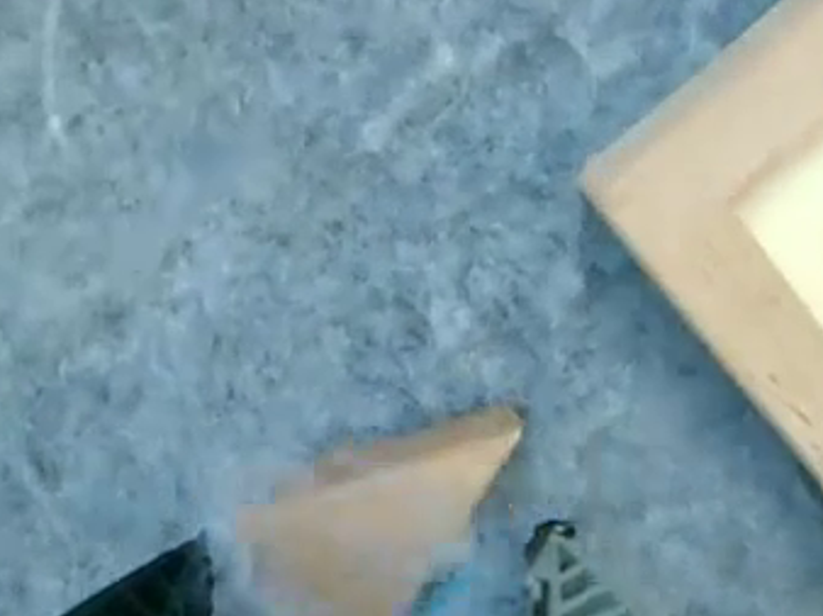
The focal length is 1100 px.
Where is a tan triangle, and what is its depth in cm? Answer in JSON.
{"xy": [354, 539], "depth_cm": 12.2}
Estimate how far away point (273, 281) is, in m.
0.12
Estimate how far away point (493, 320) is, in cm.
12.1
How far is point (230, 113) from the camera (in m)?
0.11
